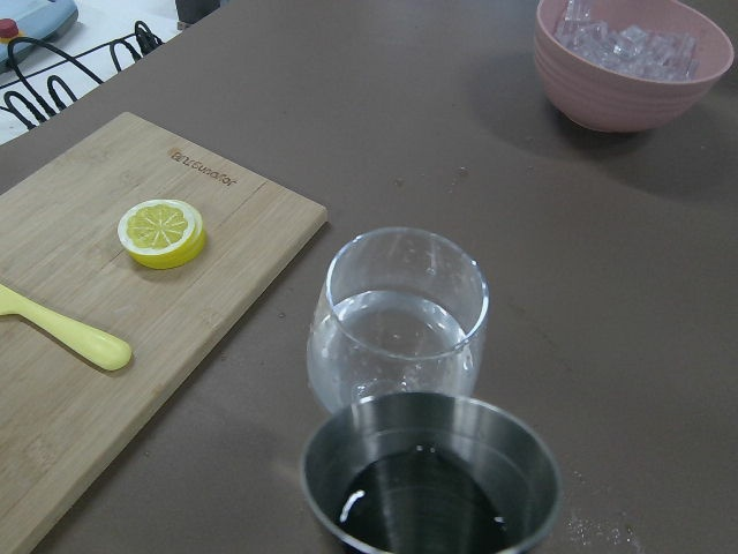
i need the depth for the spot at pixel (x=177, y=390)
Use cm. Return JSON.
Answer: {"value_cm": 37.9}
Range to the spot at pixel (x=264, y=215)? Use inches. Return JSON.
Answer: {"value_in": 18.3}
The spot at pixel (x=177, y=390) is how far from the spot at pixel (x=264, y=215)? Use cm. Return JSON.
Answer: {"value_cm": 16.5}
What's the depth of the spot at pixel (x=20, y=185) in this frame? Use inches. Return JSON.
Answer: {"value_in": 18.3}
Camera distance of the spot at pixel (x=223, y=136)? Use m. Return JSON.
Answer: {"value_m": 0.545}
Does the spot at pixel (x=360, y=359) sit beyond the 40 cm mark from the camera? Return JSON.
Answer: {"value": false}
